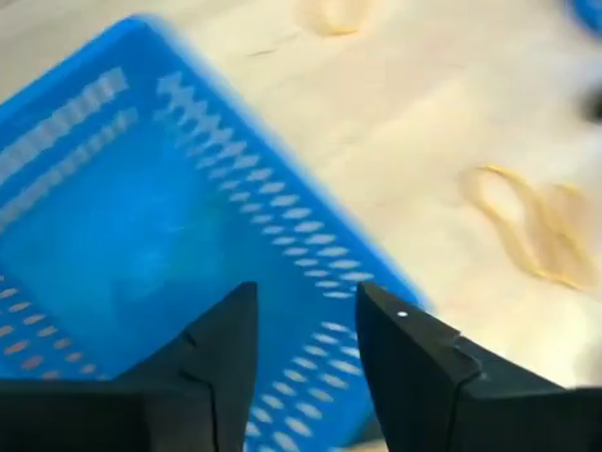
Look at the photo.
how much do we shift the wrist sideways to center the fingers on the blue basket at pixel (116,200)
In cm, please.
7.9 centimetres to the left
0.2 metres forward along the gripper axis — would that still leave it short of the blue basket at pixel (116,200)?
No
